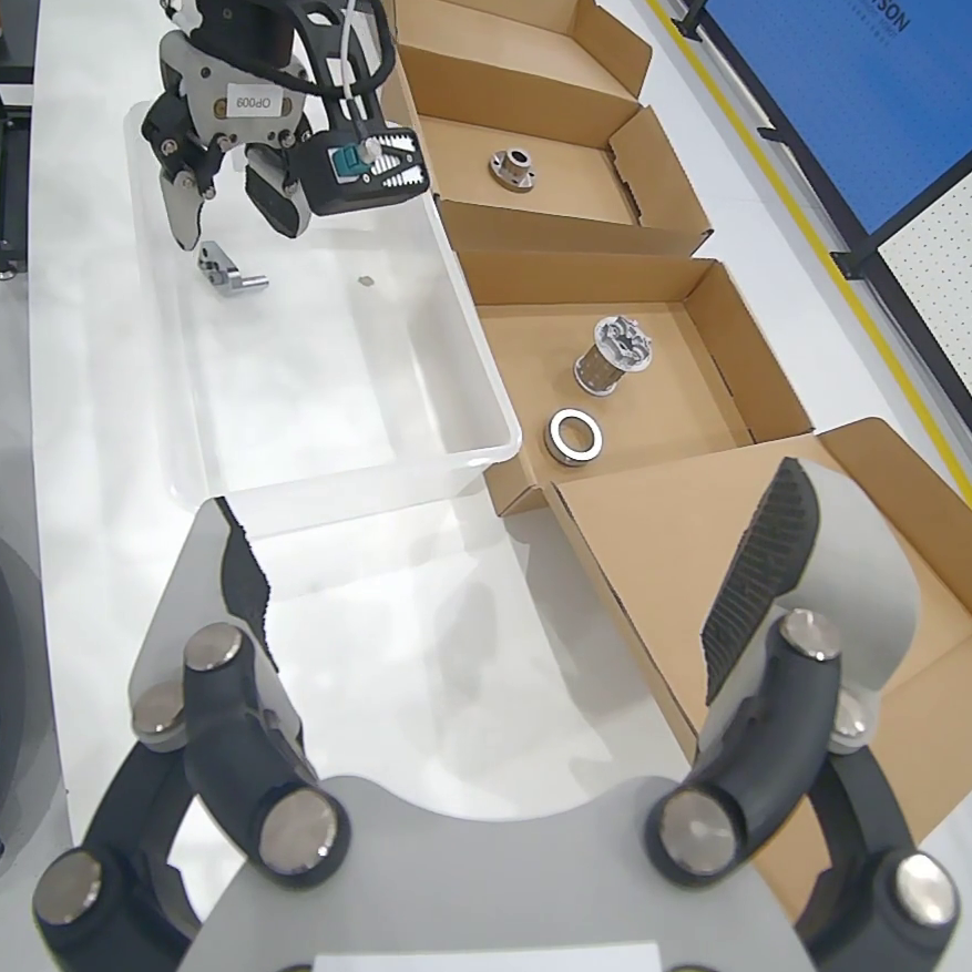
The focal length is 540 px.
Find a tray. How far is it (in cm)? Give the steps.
Location: (340, 392)
Endpoints: (153, 328), (461, 275)
Size in pixels = √((461 - 153)² + (328 - 275)²) = 313 px
Physical size ≈ 22.0 cm
Distance = focal length × physical size / size in pixels = 540 × 22.0 / 313 = 38.0 cm
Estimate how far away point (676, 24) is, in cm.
249.4
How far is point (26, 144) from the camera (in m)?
1.04
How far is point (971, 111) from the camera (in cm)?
170.8
